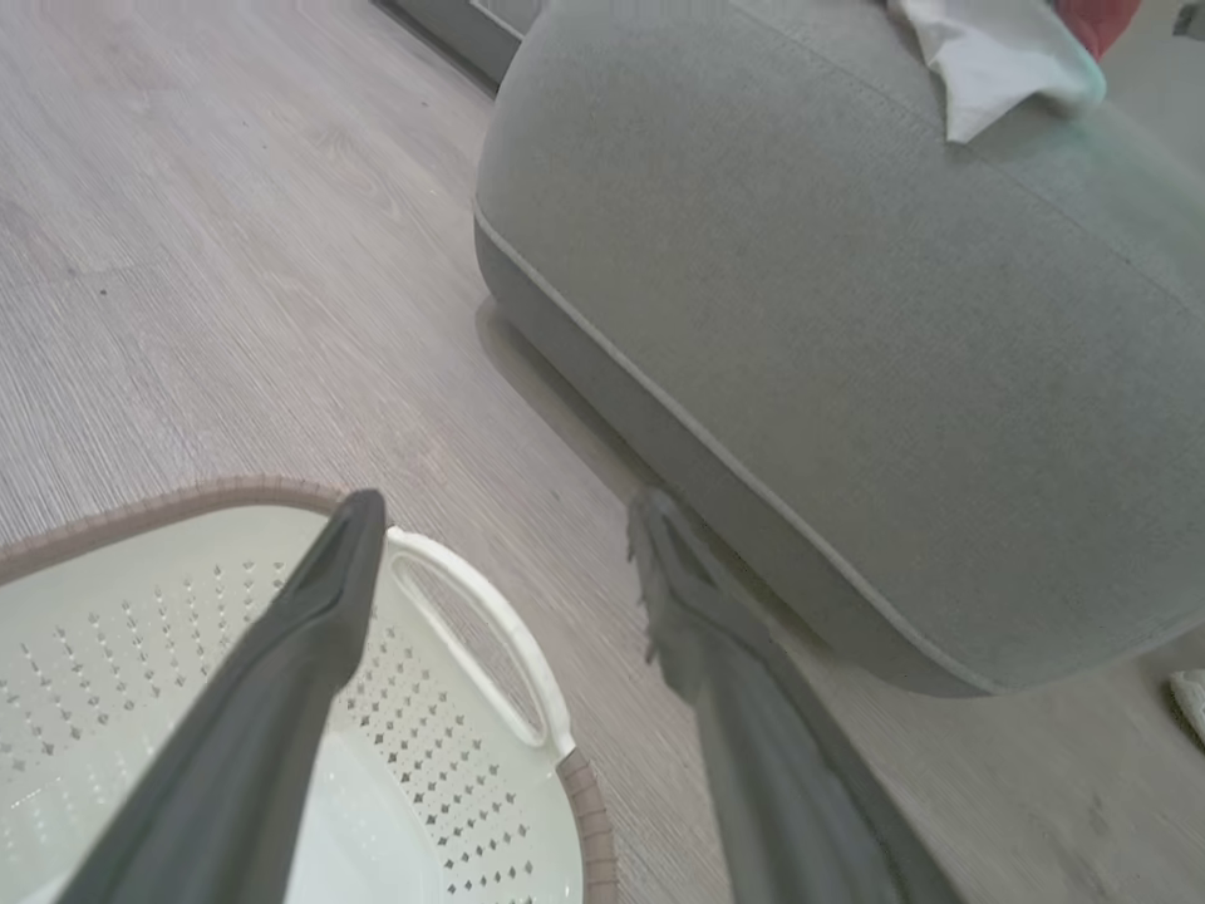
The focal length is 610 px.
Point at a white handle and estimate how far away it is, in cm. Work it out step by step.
Position in the image: (413, 548)
Endpoints: (405, 531), (572, 749)
Size in the image = √((572 − 405)² + (749 − 531)²) = 275 px
Actual size ≈ 11.0 cm
Distance = focal length × actual size ÷ size in the image = 610 × 11.0 ÷ 275 = 24.4 cm
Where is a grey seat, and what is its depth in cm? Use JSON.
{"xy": [955, 359], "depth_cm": 33.1}
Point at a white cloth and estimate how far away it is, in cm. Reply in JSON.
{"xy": [1006, 52], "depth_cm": 31.1}
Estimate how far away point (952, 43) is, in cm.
32.1
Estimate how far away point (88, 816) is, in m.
0.280
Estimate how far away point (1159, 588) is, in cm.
30.8
